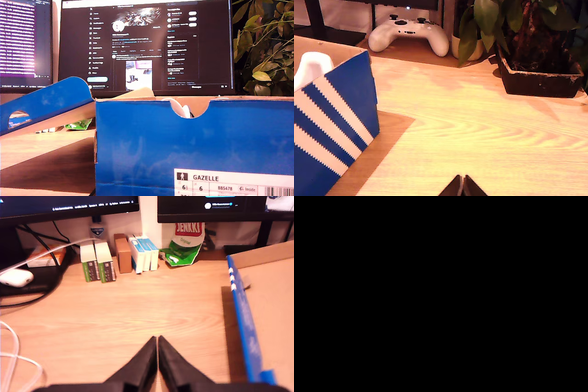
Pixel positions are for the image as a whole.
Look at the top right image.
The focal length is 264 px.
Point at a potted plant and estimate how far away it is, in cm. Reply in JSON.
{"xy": [539, 37], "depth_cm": 45.5}
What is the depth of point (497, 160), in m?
0.315
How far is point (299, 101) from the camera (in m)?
0.196
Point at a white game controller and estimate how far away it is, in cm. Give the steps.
Pixel: (408, 33)
Edge pixels: (371, 32), (447, 37)
Span in pixels = sqrt((447 - 371)**2 + (37 - 32)**2) = 76 px
Physical span ~ 14.9 cm
Distance = focal length * physical span / span in pixels = 264 * 14.9 / 76 = 51.8 cm
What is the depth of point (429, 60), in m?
0.520
